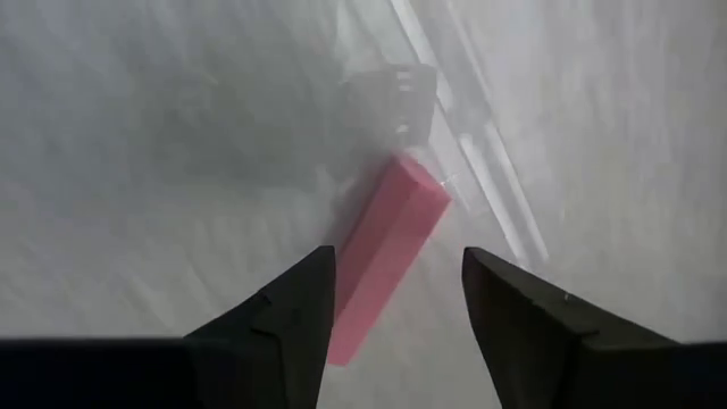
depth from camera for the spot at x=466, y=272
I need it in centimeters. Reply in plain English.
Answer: Measured from the camera, the spot at x=466, y=272 is 11.0 cm away.
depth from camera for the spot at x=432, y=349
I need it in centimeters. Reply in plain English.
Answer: Measured from the camera, the spot at x=432, y=349 is 18.1 cm away.
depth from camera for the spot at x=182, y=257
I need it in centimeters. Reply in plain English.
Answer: Measured from the camera, the spot at x=182, y=257 is 13.4 cm away.
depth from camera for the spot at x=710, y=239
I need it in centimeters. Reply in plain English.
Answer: Measured from the camera, the spot at x=710, y=239 is 18.7 cm away.
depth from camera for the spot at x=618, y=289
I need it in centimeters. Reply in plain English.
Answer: Measured from the camera, the spot at x=618, y=289 is 19.0 cm away.
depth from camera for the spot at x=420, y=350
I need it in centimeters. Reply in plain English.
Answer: Measured from the camera, the spot at x=420, y=350 is 18.0 cm away.
